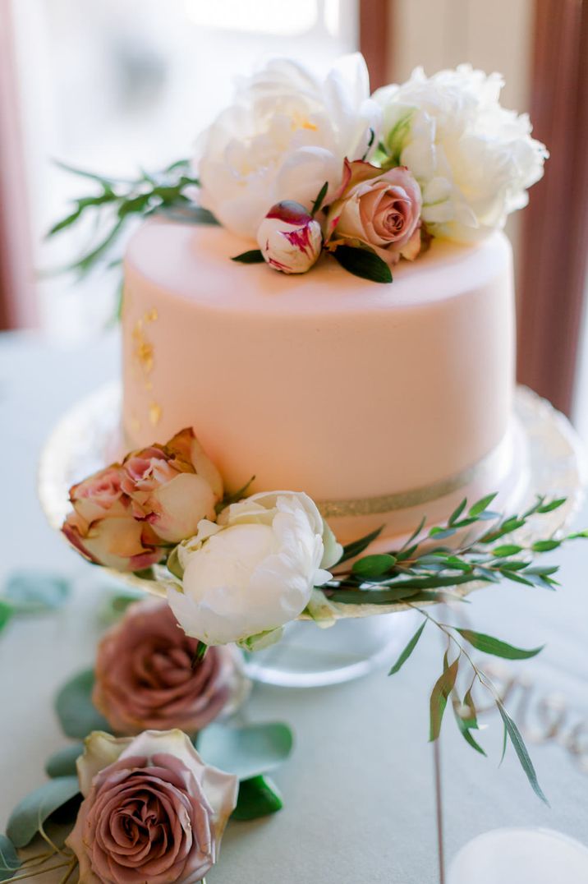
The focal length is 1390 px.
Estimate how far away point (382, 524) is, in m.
0.695
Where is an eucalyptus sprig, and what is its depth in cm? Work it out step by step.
Pixel: (437, 584)
Opposite edges: (442, 526), (545, 802)
Size in pixels = sqrt((545 - 442)**2 + (802 - 526)**2) = 295 px
Physical size ~ 14.0 cm
Distance from the camera = focal length * physical size / size in pixels = 1390 * 14.0 / 295 = 66.0 cm
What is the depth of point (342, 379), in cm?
66.3
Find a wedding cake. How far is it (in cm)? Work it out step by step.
Pixel: (327, 329)
Opposite edges: (299, 488), (388, 89)
Size in pixels = sqrt((388 - 299)**2 + (488 - 89)**2) = 409 px
Physical size ~ 20.2 cm
Distance from the camera = focal length * physical size / size in pixels = 1390 * 20.2 / 409 = 68.7 cm
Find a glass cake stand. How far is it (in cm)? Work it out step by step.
Pixel: (352, 623)
Opposite edges: (47, 516), (560, 530)
Size in pixels = sqrt((560 - 47)**2 + (530 - 516)**2) = 513 px
Physical size ~ 29.7 cm
Distance from the camera = focal length * physical size / size in pixels = 1390 * 29.7 / 513 = 80.5 cm
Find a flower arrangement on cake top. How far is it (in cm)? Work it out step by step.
Pixel: (341, 167)
Opposite edges: (54, 227), (542, 146)
Size in pixels = sqrt((542 - 54)**2 + (227 - 146)**2) = 495 px
Physical size ~ 24.5 cm
Distance from the camera = focal length * physical size / size in pixels = 1390 * 24.5 / 495 = 68.8 cm
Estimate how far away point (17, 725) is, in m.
0.743
